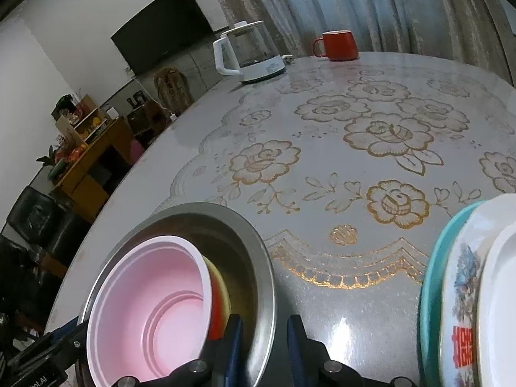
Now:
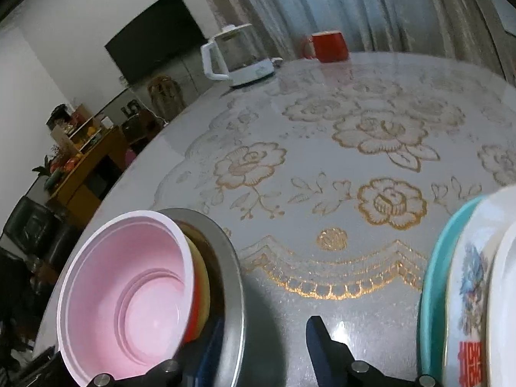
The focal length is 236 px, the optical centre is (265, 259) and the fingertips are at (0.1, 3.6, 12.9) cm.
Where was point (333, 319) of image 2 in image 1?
[343, 306]
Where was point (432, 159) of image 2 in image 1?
[436, 164]
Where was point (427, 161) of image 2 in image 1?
[431, 165]
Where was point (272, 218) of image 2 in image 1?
[288, 213]
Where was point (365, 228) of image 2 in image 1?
[374, 226]
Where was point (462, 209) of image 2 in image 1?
[460, 213]
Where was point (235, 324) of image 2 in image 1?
[267, 307]
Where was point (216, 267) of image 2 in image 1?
[243, 255]
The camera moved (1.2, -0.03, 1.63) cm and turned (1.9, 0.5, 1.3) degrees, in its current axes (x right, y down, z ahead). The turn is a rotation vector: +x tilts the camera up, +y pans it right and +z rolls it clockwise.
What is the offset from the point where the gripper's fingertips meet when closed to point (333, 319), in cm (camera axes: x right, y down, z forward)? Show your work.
In image 1: (343, 306)
Lens distortion: too large to triangulate
Depth ≈ 12.9 cm
Right of the camera ≈ 3.9 cm
Down from the camera ≈ 3.5 cm
Offset = (right, down, depth) - fingertips = (3.9, 3.5, 12.9) - (0.1, 3.6, 12.9) = (3.8, -0.1, 0.0) cm
Is that point where the fingertips would close? maybe
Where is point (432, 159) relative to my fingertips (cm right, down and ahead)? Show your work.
In image 1: (436, 164)
Lens distortion: too large to triangulate
Depth ≈ 16.4 cm
Right of the camera ≈ 15.6 cm
Down from the camera ≈ -9.3 cm
Offset = (right, down, depth) - fingertips = (15.6, -9.3, 16.4) - (0.1, 3.6, 12.9) = (15.5, -12.9, 3.5) cm
Is that point where the fingertips would close? no
